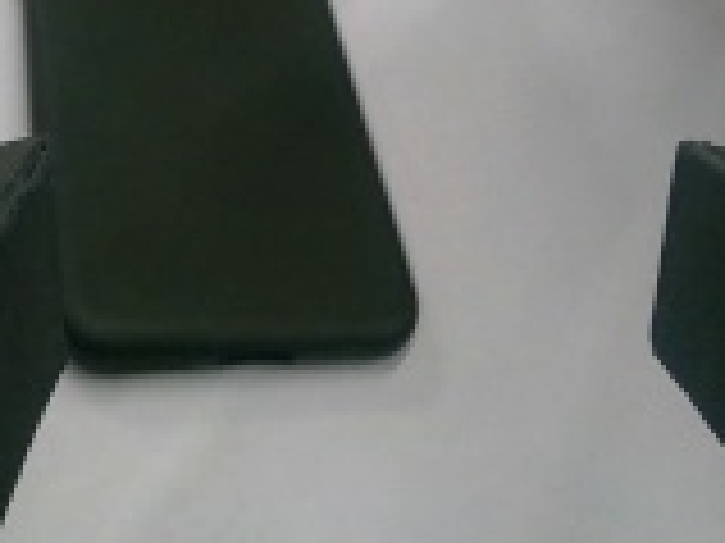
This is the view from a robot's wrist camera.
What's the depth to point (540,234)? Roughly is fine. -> 0.25 meters
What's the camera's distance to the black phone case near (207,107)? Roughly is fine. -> 0.22 meters
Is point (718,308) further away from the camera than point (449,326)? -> no
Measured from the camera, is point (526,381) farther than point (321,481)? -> yes
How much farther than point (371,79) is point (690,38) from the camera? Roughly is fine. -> 0.06 meters
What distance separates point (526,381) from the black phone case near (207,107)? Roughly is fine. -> 0.09 meters
